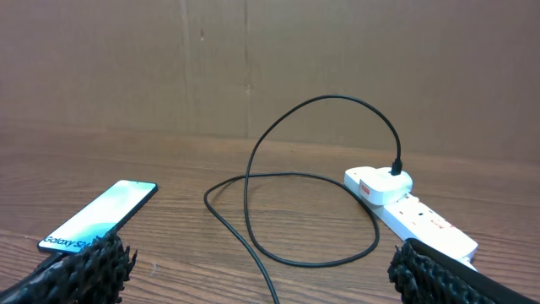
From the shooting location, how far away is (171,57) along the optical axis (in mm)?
619

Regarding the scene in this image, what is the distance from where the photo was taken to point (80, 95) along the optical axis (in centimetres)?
70.4

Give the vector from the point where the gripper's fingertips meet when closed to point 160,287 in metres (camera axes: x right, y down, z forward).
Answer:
(-0.114, 0.111, 0.195)

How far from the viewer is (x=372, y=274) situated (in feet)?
0.999

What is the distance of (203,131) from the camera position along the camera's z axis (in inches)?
26.67

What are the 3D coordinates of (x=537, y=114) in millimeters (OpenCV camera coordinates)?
(517, -70, 521)

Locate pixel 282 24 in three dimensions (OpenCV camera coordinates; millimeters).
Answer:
(29, -254, 548)

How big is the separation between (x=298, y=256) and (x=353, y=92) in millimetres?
376

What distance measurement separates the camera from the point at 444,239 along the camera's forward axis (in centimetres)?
31.8

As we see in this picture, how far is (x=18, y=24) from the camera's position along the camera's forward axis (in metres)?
0.659

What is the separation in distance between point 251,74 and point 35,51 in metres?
0.555

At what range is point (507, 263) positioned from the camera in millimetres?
318

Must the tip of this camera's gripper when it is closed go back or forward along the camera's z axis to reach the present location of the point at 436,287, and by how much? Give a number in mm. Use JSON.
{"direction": "back", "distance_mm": 19}

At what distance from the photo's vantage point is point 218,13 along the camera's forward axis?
56.3cm

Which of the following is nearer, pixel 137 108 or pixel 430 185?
pixel 430 185

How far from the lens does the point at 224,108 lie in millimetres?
643

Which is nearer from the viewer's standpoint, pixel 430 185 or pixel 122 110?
pixel 430 185

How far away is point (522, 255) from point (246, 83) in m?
0.531

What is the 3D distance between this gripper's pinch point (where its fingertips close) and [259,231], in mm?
283

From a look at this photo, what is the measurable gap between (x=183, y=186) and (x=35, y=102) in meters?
0.595

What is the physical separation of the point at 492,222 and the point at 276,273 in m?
0.320

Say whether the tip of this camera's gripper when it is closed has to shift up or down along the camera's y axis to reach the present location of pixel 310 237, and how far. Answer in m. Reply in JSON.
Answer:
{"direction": "down", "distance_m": 0.079}

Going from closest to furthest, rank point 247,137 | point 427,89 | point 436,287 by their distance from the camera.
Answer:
point 436,287 < point 427,89 < point 247,137

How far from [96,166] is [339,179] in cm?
46.4

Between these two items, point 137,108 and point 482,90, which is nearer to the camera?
point 482,90

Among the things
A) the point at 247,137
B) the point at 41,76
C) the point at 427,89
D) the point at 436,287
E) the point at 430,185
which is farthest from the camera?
the point at 41,76

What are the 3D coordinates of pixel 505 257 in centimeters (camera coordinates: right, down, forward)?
(28.7, 12.8, 32.7)
